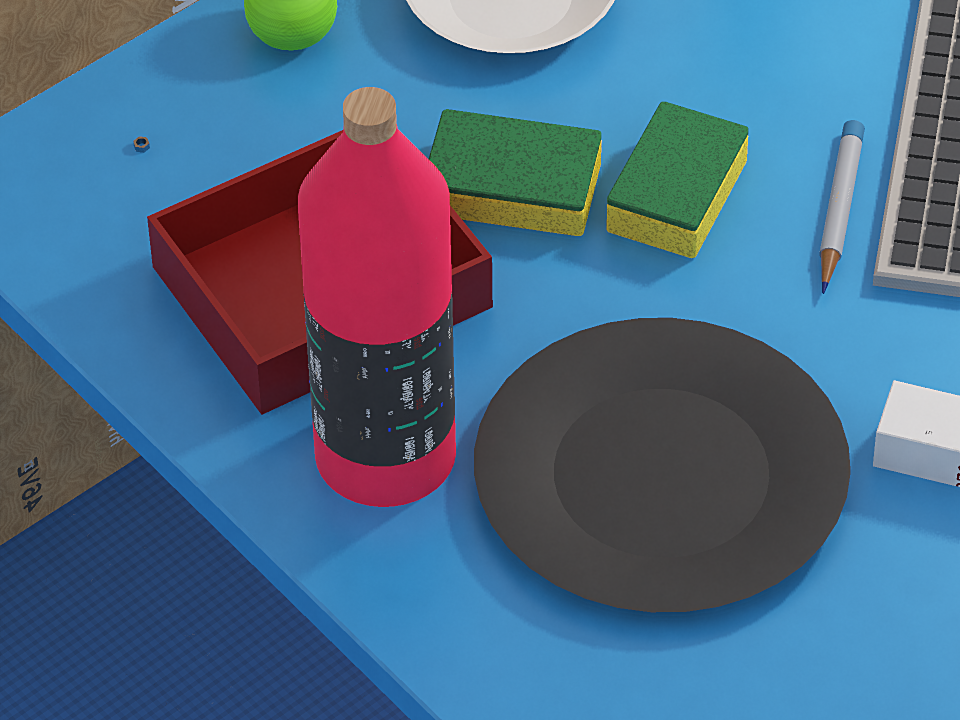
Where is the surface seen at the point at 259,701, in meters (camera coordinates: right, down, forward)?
(-0.179, 0.277, 3.262)

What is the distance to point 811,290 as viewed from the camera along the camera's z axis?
2579 millimetres

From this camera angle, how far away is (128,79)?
270.7cm

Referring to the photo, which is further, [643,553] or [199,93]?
[199,93]

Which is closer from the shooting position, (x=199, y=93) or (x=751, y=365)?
(x=751, y=365)

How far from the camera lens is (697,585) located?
95.03 inches

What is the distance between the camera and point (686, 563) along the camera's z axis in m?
2.431

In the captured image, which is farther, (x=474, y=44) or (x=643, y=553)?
(x=474, y=44)

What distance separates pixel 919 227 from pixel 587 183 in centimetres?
21.6

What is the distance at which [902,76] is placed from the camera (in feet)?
8.859

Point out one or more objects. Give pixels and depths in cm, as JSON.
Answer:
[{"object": "plate", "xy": [662, 464], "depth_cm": 248.4}, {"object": "bottle", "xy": [378, 310], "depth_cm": 232.8}]

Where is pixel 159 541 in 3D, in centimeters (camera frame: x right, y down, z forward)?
(-26.9, 15.2, 336.8)

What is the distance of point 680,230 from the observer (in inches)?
101.56

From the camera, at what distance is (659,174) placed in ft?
8.531

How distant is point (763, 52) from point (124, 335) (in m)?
0.486

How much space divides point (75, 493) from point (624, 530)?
3.404 feet

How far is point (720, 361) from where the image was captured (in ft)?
8.291

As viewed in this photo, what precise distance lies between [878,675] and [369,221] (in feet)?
1.356
